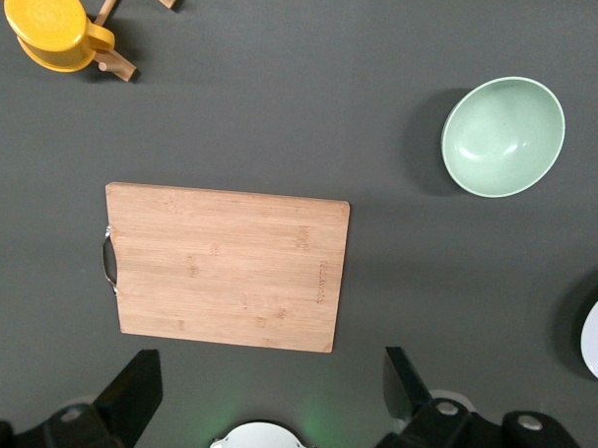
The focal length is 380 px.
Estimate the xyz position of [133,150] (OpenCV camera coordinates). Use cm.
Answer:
(-22.0, -9.8, 50.6)

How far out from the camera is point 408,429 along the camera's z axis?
0.311 feet

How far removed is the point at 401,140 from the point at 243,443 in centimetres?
54.0

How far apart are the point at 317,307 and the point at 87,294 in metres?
0.355

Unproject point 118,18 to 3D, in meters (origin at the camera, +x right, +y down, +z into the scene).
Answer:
(-0.216, -0.246, 0.455)

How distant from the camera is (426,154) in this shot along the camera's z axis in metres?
0.492

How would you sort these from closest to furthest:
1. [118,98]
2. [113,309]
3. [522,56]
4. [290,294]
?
[522,56], [118,98], [290,294], [113,309]

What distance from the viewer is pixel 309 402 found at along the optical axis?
62.9 centimetres

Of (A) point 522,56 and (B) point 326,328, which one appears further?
(B) point 326,328

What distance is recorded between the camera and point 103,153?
50.9 cm

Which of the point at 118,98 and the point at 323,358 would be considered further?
the point at 323,358

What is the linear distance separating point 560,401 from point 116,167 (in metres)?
0.764

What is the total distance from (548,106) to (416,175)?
16.1 cm

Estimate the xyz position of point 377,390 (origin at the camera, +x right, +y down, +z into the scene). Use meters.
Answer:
(0.128, 0.271, 0.616)

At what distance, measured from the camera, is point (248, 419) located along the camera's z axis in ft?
2.124

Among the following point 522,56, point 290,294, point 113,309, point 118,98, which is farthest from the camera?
point 113,309

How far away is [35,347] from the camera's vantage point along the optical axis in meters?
0.618

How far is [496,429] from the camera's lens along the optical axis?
10.3 cm

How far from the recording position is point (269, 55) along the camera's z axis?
46.2cm

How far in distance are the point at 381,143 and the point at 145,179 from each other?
0.320 metres

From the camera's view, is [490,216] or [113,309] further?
[113,309]

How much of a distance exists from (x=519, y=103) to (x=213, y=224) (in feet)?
1.338

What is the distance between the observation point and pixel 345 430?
2.119 feet
